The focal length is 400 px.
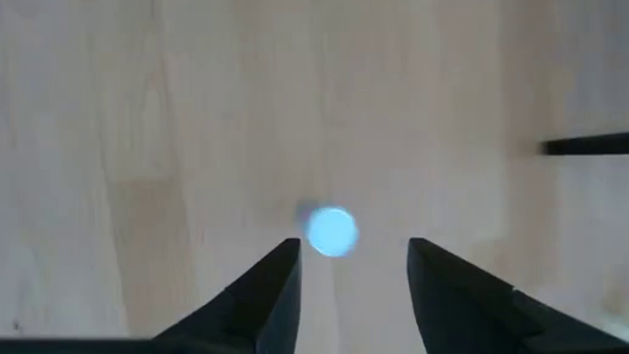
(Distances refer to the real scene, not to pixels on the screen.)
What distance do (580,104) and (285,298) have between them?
0.327 metres

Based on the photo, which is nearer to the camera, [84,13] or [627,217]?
[84,13]

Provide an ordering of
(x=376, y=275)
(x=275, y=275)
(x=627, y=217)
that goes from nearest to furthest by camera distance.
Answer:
(x=275, y=275), (x=376, y=275), (x=627, y=217)

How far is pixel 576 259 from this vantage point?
12.52 inches

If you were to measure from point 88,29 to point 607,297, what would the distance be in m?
0.442

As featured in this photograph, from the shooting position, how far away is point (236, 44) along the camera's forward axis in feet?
0.837

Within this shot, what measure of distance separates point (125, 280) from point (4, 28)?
16.8cm

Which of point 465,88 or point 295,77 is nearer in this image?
point 295,77

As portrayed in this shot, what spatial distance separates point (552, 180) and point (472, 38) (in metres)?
0.129

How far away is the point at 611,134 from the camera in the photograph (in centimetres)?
31.8

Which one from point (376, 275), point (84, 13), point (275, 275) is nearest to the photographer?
point (275, 275)

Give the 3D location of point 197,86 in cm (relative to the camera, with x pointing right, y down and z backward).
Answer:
(-7.5, -5.8, -25.2)

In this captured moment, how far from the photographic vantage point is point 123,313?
250 millimetres

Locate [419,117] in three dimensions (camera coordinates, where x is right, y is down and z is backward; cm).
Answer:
(7.5, -4.3, -28.3)

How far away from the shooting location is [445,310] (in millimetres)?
78

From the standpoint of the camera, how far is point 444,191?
0.953ft

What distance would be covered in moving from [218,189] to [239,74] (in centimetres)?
7.6

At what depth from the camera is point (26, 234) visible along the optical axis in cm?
23.6

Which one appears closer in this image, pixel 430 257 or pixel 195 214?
pixel 430 257

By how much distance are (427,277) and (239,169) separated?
7.52 inches

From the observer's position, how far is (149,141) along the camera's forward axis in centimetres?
24.8

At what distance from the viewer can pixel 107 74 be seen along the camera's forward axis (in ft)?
0.790

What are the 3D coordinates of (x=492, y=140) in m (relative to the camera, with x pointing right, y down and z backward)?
(0.134, -0.027, -0.296)
